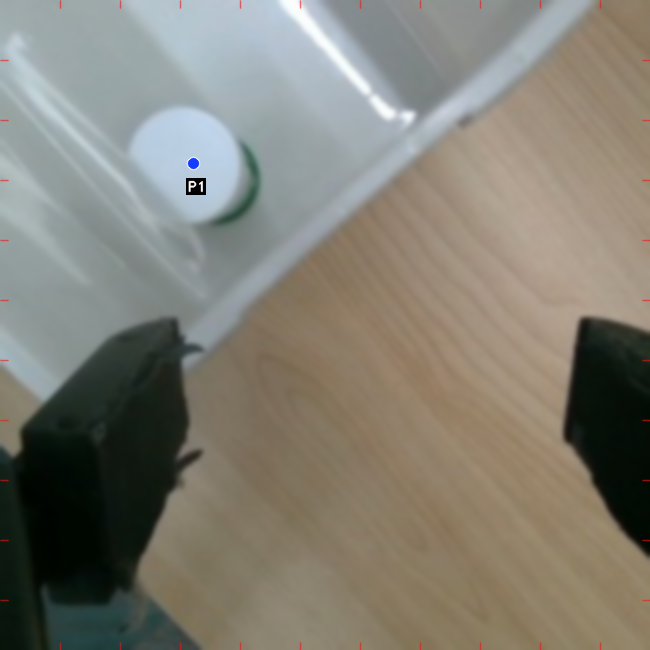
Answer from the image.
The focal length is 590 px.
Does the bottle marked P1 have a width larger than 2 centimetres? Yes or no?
Yes
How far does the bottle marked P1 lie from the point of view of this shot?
Approximately 20.9 centimetres
